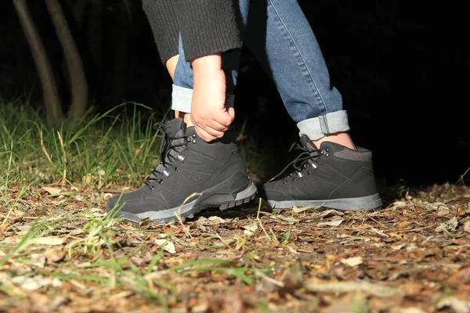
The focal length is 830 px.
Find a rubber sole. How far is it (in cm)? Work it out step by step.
Position in the image: (194, 206)
Edge pixels: (116, 216), (255, 192)
Size in the image = √((255 − 116)² + (216 − 192)²) = 141 px
True size ≈ 26.5 cm
Depth = focal length × true size / size in the image = 830 × 26.5 / 141 = 156.0 cm
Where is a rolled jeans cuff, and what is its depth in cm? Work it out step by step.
Position in the image: (187, 98)
Edge pixels: (171, 98), (234, 101)
Size in the image = √((234 − 171)² + (101 − 98)²) = 63 px
True size ≈ 11.9 cm
Depth = focal length × true size / size in the image = 830 × 11.9 / 63 = 156.8 cm
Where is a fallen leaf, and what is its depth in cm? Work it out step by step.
Position in the image: (352, 287)
Edge pixels: (304, 286), (402, 290)
Size in the image = √((402 − 304)² + (290 − 286)²) = 98 px
True size ≈ 13.8 cm
Depth = focal length × true size / size in the image = 830 × 13.8 / 98 = 116.9 cm
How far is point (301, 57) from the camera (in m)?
1.638
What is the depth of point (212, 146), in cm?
156.1
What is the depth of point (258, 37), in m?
1.665
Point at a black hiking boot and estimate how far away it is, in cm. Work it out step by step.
Position in the image: (188, 178)
Edge pixels: (106, 209), (240, 157)
Size in the image = √((240 − 106)² + (209 − 157)²) = 144 px
True size ≈ 26.9 cm
Depth = focal length × true size / size in the image = 830 × 26.9 / 144 = 155.0 cm
